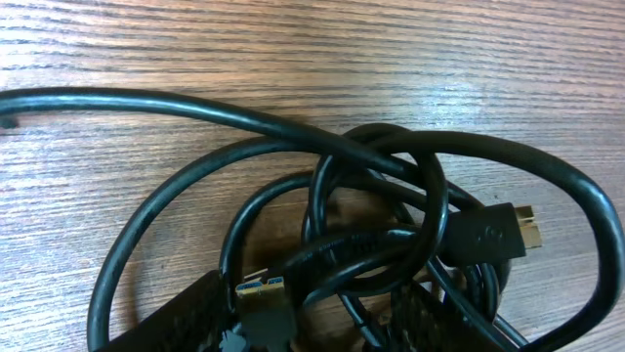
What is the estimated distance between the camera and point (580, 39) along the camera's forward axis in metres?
0.14

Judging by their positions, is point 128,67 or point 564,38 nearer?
point 128,67

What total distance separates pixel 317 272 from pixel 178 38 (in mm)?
84

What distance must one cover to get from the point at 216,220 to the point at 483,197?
119mm

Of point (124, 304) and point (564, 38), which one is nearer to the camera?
point (124, 304)

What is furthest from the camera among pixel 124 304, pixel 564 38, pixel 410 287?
pixel 564 38

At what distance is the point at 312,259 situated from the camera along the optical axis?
104mm

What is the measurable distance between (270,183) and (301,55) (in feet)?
0.14

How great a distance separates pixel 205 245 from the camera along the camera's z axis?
4.39 inches

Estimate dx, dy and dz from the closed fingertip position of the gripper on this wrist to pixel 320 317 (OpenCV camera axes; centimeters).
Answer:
(0.4, 2.7, 4.2)

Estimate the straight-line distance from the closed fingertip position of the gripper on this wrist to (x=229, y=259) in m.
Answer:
0.03

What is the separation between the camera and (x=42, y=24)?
0.08 meters

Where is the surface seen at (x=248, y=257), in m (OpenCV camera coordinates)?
(-0.024, 0.030, 0.118)

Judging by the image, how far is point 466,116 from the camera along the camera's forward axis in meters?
0.13

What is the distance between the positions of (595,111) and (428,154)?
0.13 meters

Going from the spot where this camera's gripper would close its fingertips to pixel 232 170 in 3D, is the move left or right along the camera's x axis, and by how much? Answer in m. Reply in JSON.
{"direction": "left", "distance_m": 0.026}

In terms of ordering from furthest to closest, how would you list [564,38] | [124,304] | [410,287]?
[564,38], [124,304], [410,287]

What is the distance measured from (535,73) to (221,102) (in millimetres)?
132

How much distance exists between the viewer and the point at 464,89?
0.13m

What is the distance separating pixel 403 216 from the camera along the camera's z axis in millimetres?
129

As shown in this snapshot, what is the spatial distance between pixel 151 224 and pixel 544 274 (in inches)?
7.96

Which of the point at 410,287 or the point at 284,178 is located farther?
the point at 284,178

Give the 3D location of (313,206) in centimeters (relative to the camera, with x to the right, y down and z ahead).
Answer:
(0.0, 1.0, 10.5)

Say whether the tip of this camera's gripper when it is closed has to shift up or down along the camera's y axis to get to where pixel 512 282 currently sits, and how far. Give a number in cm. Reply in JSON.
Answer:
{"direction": "down", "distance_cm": 2.3}

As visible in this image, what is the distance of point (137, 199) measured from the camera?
0.10m

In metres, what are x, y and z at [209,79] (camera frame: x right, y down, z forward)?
(-0.032, -0.030, 0.097)

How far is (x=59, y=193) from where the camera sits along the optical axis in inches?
3.67
